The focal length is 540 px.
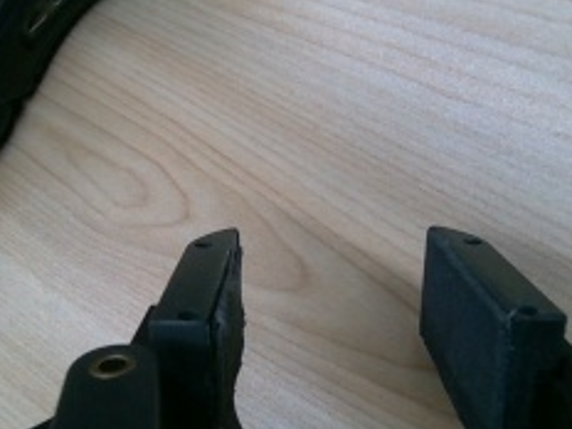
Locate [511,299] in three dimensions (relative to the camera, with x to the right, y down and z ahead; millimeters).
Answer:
(30, 11, 70)

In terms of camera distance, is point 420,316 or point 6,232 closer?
point 420,316

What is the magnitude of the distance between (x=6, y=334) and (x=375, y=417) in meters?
0.104

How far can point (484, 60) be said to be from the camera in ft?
0.422

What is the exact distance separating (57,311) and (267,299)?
60mm

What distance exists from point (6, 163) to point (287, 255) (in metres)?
0.092

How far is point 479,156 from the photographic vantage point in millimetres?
124

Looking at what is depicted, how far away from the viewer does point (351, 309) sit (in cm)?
12.5

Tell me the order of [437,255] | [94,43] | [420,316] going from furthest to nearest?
[94,43] > [420,316] > [437,255]

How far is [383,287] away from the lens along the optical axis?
0.124m

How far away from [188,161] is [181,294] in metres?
0.073

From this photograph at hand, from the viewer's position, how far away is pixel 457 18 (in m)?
0.132

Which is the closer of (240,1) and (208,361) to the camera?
(208,361)

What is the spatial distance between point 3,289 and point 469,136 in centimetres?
13.2

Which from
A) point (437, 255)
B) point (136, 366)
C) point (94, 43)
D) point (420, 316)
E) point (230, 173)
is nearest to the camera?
point (136, 366)

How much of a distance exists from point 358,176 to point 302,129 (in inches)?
0.77

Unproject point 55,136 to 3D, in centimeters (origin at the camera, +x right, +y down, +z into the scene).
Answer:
(-6.8, -2.3, 15.8)

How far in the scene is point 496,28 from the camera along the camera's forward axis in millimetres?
129

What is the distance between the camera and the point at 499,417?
71 millimetres

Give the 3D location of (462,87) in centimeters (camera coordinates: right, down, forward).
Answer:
(4.2, -3.0, 12.9)

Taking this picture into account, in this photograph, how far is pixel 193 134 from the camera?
0.146 m

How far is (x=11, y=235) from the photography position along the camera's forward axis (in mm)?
155
